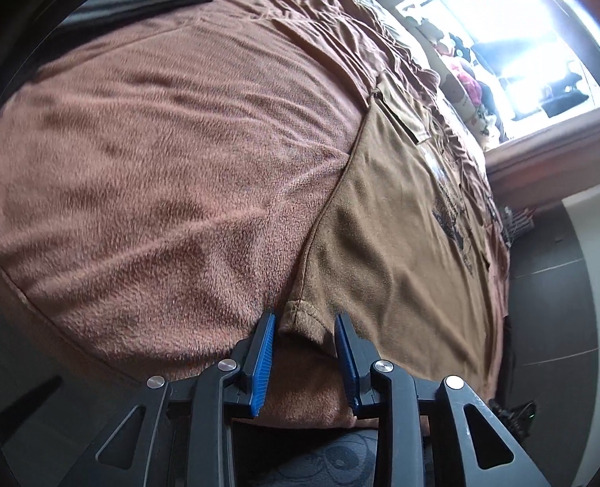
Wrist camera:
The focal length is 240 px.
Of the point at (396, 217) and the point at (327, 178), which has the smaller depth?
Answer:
the point at (327, 178)
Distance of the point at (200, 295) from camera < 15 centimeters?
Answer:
yep
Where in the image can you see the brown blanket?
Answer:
(164, 162)
